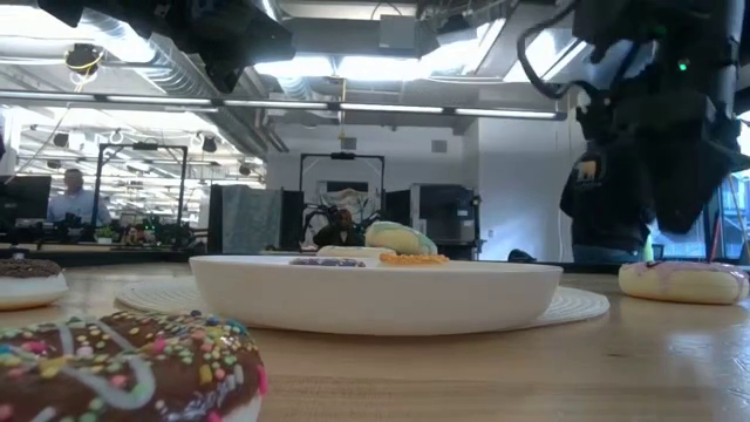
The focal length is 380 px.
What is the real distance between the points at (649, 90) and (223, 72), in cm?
38.6
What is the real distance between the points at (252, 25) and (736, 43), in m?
0.39
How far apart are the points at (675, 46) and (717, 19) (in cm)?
3.0
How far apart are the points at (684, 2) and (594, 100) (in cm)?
8.9
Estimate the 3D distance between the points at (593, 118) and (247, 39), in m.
0.31
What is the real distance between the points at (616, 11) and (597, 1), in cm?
2.7
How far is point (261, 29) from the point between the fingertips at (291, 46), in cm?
2.8
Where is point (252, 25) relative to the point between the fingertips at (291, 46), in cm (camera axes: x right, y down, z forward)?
-2.7, -0.8, -2.1
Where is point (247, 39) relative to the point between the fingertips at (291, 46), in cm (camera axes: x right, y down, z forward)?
-3.2, 0.2, -1.8
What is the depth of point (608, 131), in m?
0.29
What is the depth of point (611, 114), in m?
0.29
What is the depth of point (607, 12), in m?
0.30
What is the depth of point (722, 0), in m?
0.30
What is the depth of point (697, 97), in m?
0.25
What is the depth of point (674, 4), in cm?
29.0
